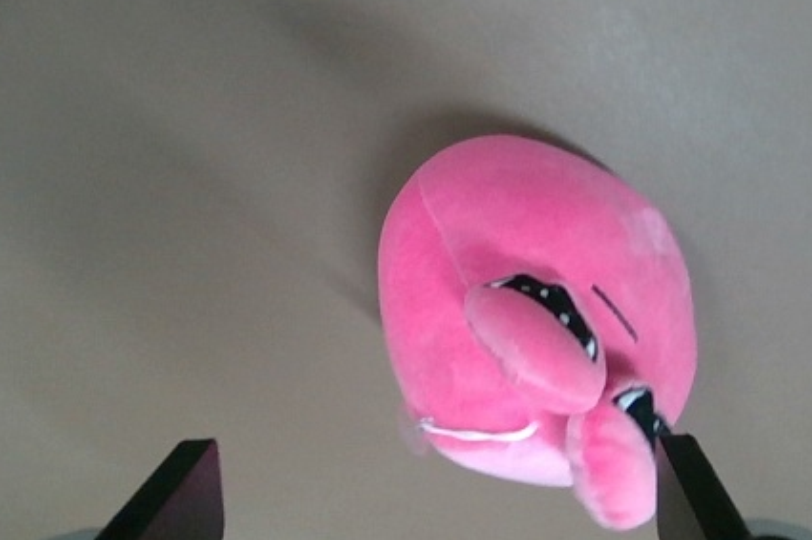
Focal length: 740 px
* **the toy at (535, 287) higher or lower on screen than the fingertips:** Higher.
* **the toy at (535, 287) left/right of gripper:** Right.
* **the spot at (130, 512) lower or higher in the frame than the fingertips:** Lower.
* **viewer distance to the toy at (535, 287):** 30.1 cm.
